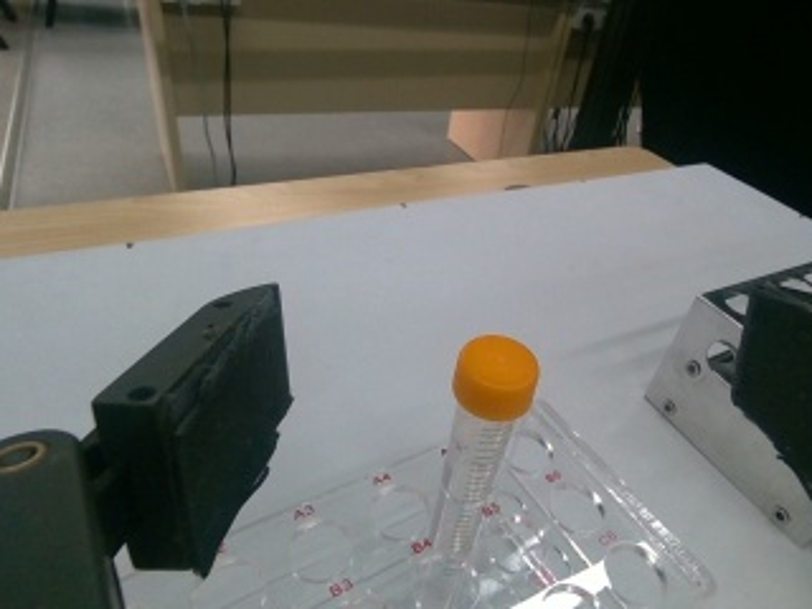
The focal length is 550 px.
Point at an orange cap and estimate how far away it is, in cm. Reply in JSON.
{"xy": [496, 371], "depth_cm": 13.5}
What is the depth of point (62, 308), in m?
0.297
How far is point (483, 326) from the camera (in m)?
0.341
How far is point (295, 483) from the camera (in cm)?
23.5
